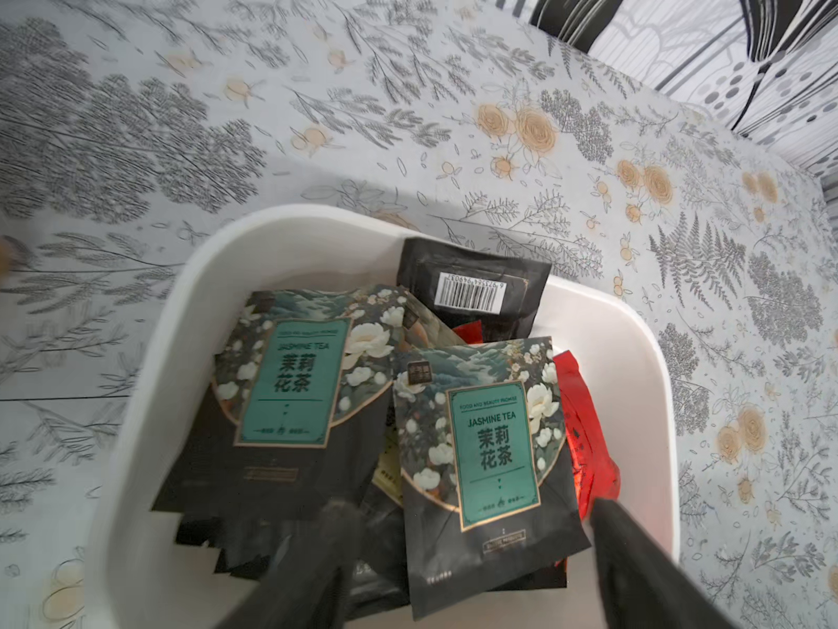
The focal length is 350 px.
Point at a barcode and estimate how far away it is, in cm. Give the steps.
Position in the image: (470, 289)
Edges: (436, 289), (503, 299)
Apparent span = √((503 − 436)² + (299 − 289)²) = 68 px
Real span ≈ 3.4 cm
Distance from the camera = focal length × real span ÷ apparent span = 350 × 3.4 ÷ 68 = 17.5 cm
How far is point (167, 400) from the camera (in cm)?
12.2
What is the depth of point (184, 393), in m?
0.13
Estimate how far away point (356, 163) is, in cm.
22.3
